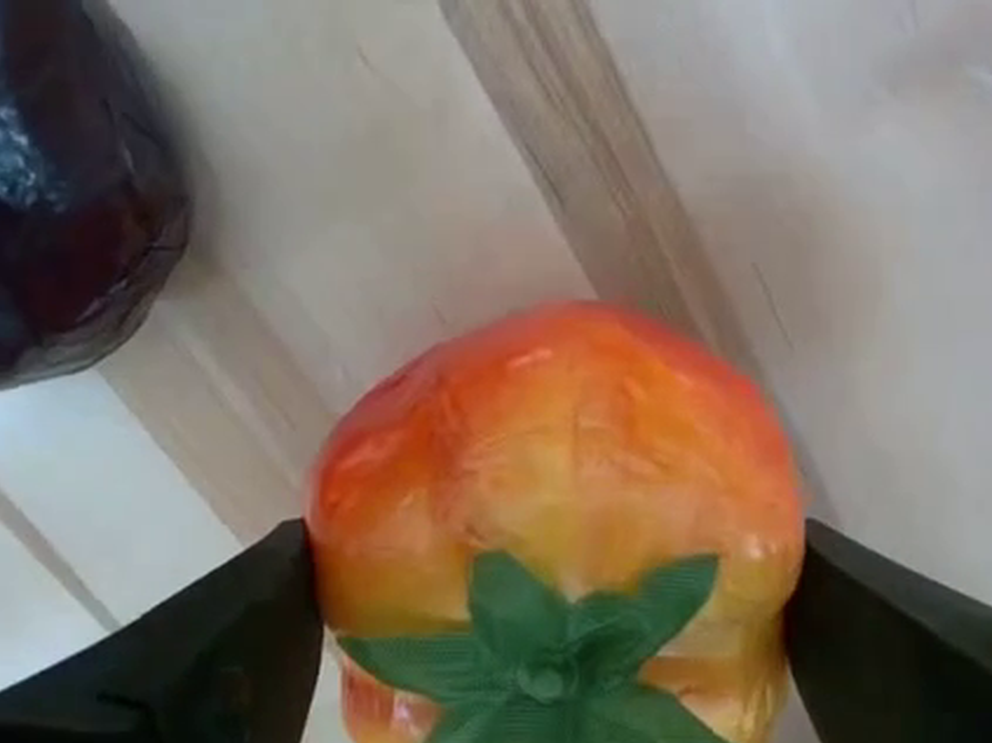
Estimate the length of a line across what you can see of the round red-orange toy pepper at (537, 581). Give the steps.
Actual size ~ 5.7 cm
Edge pixels: (330, 627), (803, 524)
Apparent size = sqrt((803 - 330)**2 + (627 - 524)**2) = 484 px
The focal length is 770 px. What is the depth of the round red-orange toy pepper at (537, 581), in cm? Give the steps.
Depth = focal length * actual size / apparent size = 770 * 5.7 / 484 = 9.1 cm
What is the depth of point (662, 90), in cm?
11.3
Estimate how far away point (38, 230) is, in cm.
9.0
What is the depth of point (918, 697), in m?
0.07
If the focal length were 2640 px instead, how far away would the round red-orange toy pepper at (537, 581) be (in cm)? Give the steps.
Depth = focal length * actual size / apparent size = 2640 * 5.7 / 484 = 31.1 cm
